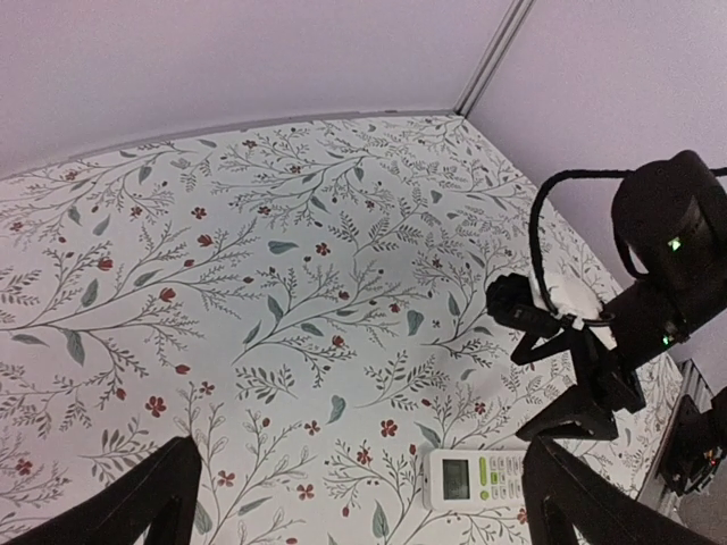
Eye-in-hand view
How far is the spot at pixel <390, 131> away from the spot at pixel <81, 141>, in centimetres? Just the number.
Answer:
47.4
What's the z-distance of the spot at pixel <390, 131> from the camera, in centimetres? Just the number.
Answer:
62.6
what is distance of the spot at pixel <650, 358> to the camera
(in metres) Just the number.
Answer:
0.219
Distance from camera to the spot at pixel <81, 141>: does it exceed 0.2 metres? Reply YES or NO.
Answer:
YES
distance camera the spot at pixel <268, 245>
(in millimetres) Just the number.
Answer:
399
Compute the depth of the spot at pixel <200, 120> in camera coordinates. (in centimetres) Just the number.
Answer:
48.3
